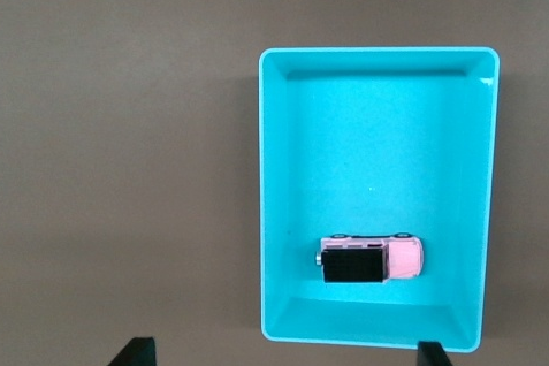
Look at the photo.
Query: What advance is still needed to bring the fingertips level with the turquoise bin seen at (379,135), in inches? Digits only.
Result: 15.9
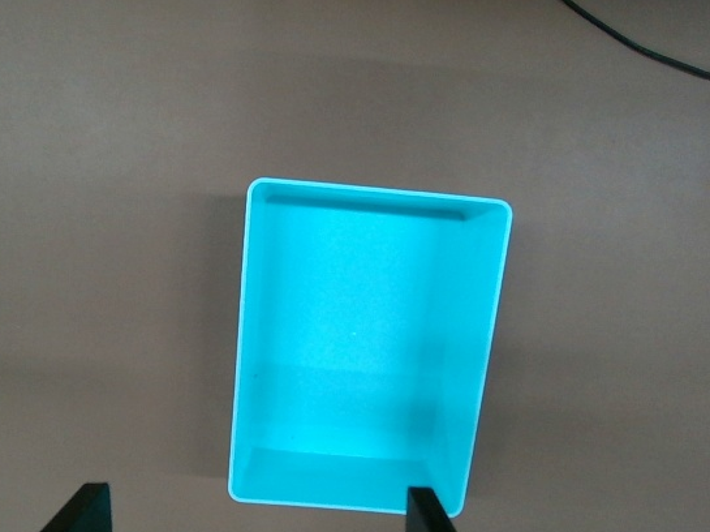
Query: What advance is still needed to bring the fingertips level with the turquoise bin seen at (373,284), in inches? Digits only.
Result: 16.3
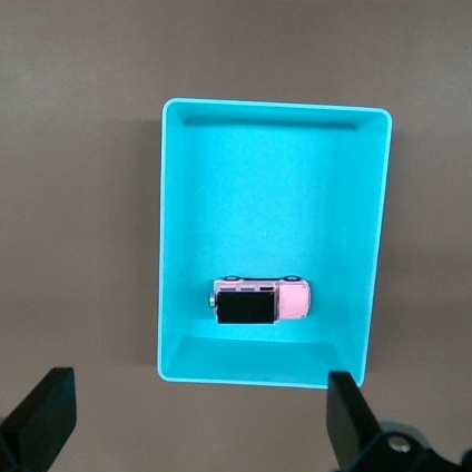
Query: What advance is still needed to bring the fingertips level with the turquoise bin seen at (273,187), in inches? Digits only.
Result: 16.2
